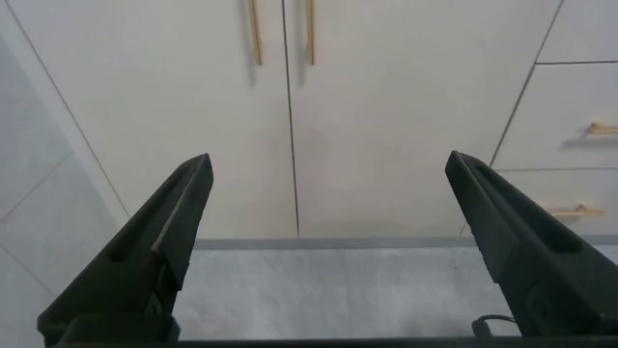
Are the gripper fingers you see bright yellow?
No, they're black.
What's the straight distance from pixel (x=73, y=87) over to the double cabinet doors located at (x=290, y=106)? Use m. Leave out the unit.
0.362
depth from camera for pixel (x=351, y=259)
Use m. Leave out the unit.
0.865
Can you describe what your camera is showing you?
Two dark gripper fingers are in front of pale cabinet doors and drawers with gold-coloured handles, above a grey tiled floor.
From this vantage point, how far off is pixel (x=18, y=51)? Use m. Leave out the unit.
0.486
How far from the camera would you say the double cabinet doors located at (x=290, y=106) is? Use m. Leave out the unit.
0.555
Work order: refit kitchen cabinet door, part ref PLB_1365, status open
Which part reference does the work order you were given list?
The work order lists part reference PLB_1365.
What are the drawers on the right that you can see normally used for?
They are normally used for storing things.
